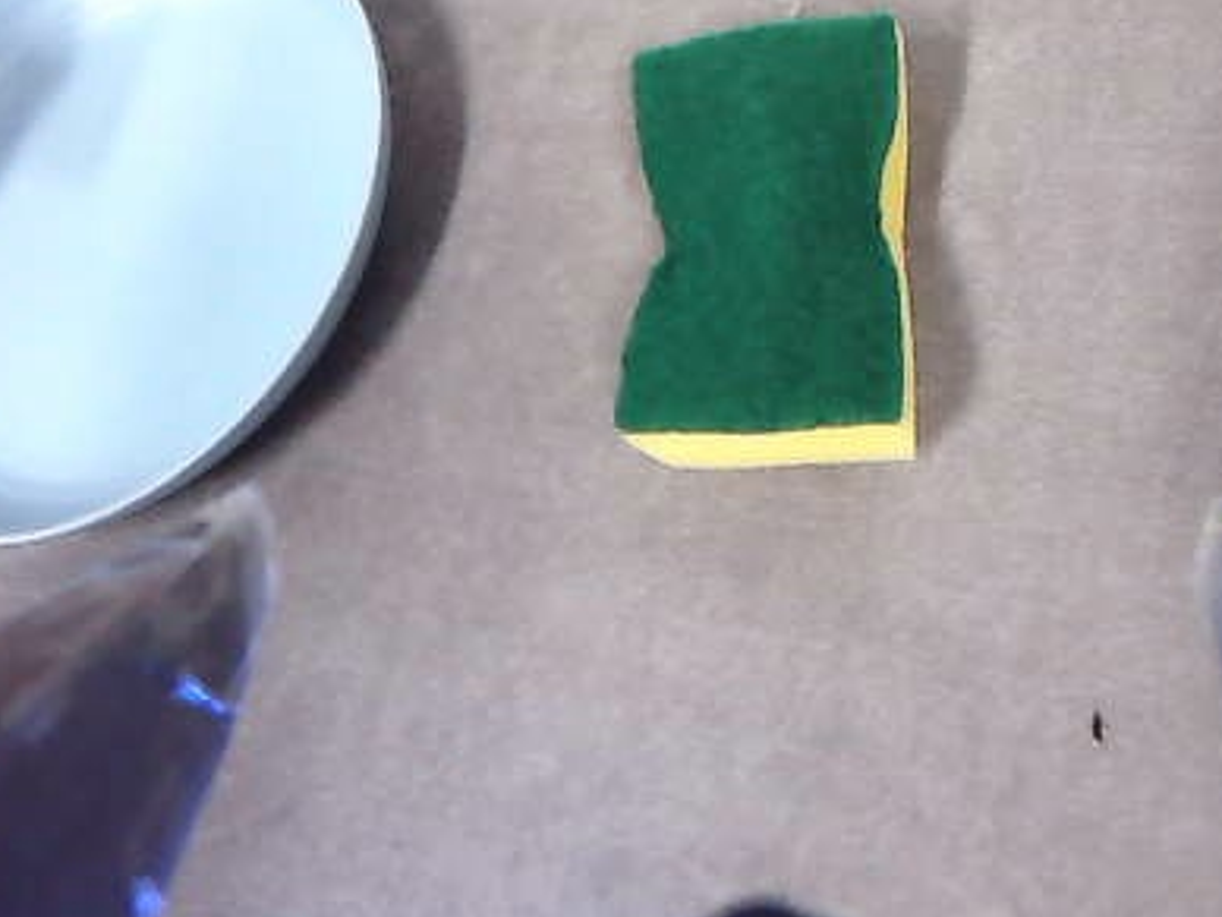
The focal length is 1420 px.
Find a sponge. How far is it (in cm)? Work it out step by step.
Position in the image: (773, 237)
Opposite edges: (756, 26), (767, 464)
Size in the image = sqrt((767 - 756)**2 + (464 - 26)**2) = 438 px
True size ~ 10.2 cm
Distance from the camera = focal length * true size / size in the image = 1420 * 10.2 / 438 = 33.1 cm
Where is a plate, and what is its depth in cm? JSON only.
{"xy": [86, 225], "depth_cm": 42.9}
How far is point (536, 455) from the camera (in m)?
0.36
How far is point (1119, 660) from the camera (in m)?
0.29
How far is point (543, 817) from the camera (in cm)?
32.4
